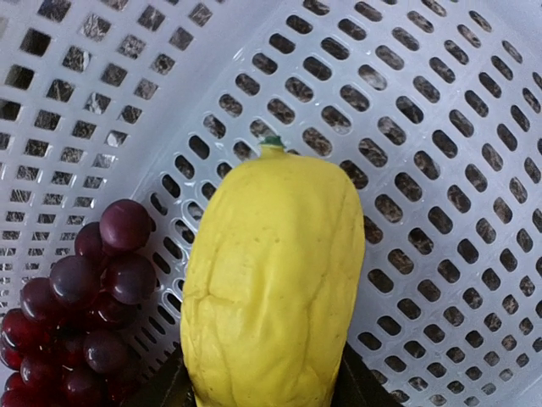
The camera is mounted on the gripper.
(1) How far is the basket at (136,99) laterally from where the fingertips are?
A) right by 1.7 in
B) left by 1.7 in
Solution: B
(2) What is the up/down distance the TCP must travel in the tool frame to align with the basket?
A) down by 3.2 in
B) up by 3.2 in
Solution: B
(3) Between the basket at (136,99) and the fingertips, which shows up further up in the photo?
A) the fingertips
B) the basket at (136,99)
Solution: B
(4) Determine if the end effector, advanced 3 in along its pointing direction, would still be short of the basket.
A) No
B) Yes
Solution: A
